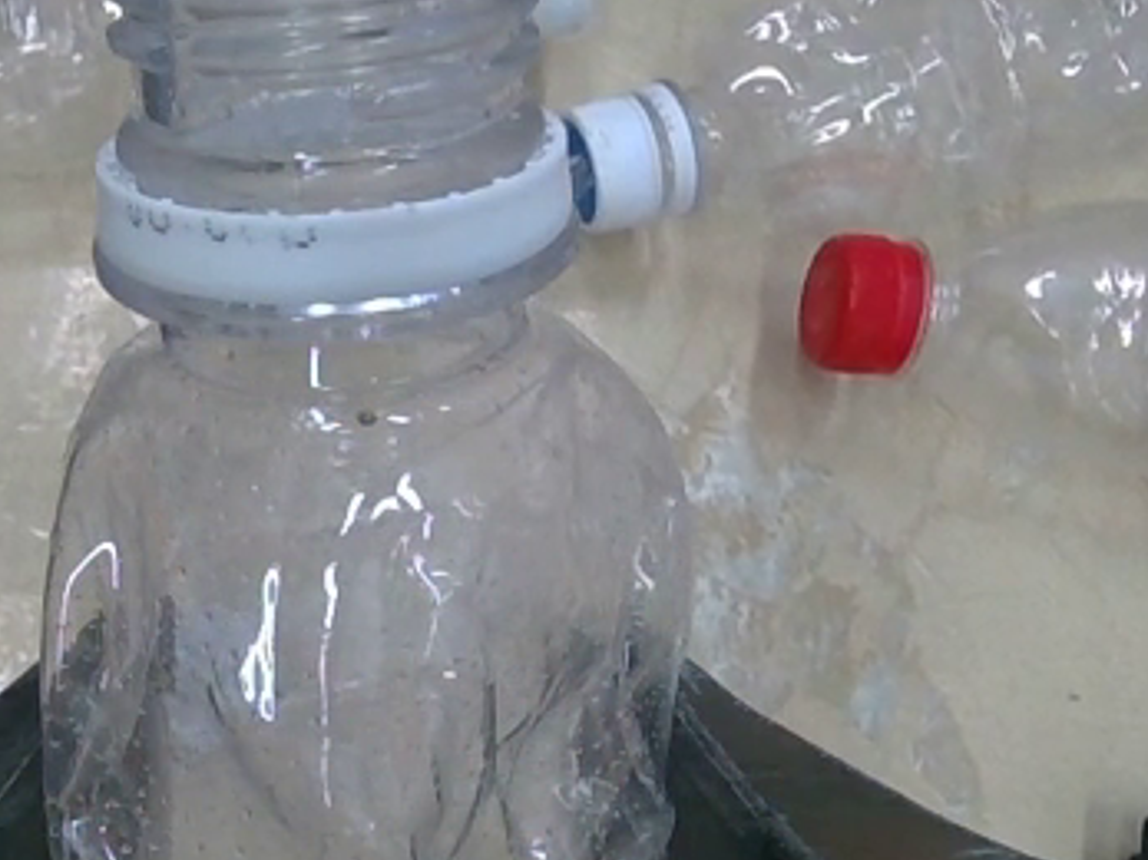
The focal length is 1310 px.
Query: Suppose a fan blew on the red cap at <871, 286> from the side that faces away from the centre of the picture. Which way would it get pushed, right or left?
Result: left
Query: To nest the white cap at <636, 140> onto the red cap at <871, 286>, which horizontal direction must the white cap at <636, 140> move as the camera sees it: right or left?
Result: right
